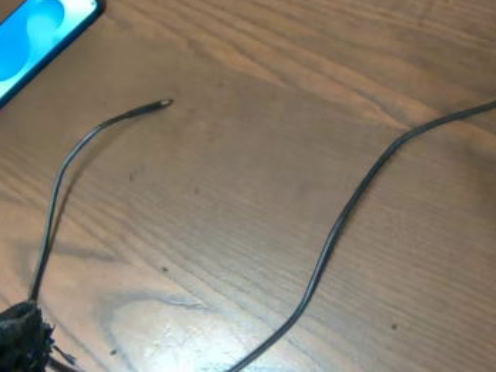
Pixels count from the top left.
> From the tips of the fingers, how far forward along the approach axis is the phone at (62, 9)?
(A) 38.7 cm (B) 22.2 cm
A
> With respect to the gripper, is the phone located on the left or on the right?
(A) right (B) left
B
